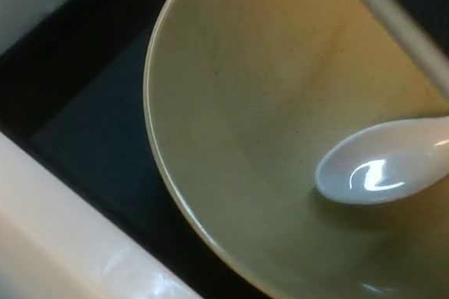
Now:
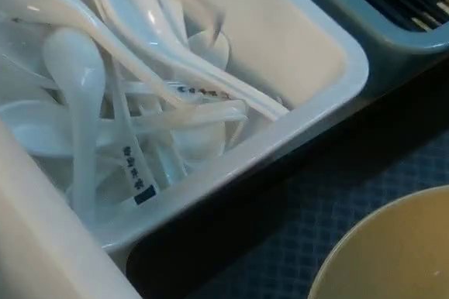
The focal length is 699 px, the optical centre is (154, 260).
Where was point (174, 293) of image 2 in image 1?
[43, 117]
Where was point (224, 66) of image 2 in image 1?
out of view
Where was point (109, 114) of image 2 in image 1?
out of view
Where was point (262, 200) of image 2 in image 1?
[130, 1]
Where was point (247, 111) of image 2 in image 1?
out of view
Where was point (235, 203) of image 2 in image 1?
[100, 11]
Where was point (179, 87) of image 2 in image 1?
out of view
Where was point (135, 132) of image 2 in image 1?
out of view
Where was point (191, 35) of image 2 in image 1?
out of view
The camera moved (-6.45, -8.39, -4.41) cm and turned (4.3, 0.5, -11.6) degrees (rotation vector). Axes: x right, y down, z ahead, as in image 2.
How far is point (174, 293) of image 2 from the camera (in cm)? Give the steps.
Same point in image 1: (43, 117)
Lens distortion: small
Without the rotation = (43, 117) rotated by (-4.3, -0.5, 11.6) degrees = (64, 151)
Shift in y = 151 - 293 = -142 px
Pixels from centre = 151 - 260 = -109 px
Depth = (focal length * move down - pixels from centre * move ahead) / shift = (699 * (-8.39) - (-109) * (-4.41)) / (-142) = (-5864.61 - 480.69) / (-142) = -6345.3 / (-142) = 44.7 cm
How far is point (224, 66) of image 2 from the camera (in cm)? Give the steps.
Same point in image 1: out of view, so can't triangulate
Depth by eye ≈ 49.2 cm
